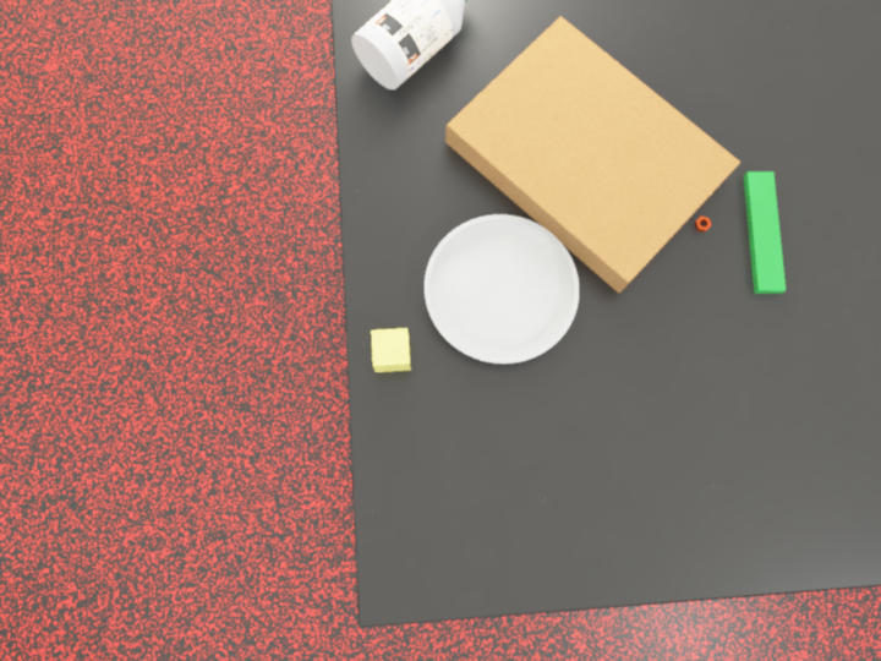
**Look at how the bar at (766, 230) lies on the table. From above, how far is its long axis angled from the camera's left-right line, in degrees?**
89°

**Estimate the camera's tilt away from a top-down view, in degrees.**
13°

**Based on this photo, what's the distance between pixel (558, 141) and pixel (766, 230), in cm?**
22 cm

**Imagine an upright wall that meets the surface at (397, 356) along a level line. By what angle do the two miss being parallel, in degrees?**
90°

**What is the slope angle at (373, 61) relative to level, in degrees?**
90°

